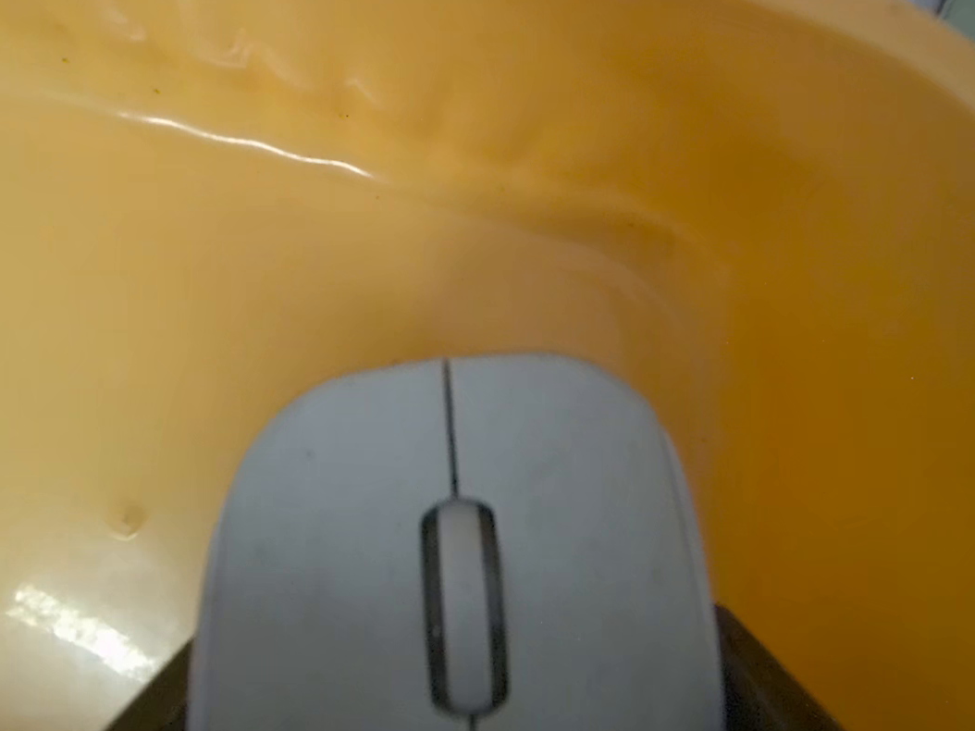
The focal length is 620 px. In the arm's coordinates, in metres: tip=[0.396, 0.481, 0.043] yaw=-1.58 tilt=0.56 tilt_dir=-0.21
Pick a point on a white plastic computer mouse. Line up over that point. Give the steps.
White plastic computer mouse: pixel (429, 510)
Going straight down, the gripper lands at: (467, 586)
Offset right in the picture ≈ -0.009 m
Offset up in the picture ≈ 0.024 m
Picture right, in the arm's axes = (cos(yaw), sin(yaw)) = (cos(-1.58), sin(-1.58)) = (-0.009, -1.000)
Picture up, in the arm's axes = (-sin(yaw), cos(yaw)) = (1.000, -0.009)
Move = offset right × picture right + offset up × picture up = -0.009 × (-0.009, -1.000) + 0.024 × (1.000, -0.009) = (0.024, 0.009) m
Goal = tip + move = (0.396, 0.481) + (0.024, 0.009) = (0.420, 0.490) m
Length of the move = √(0.024² + 0.009²) = 0.026 m
Lined up before the move (within 0.02 m)? 0.026 ≥ 0.02, so no
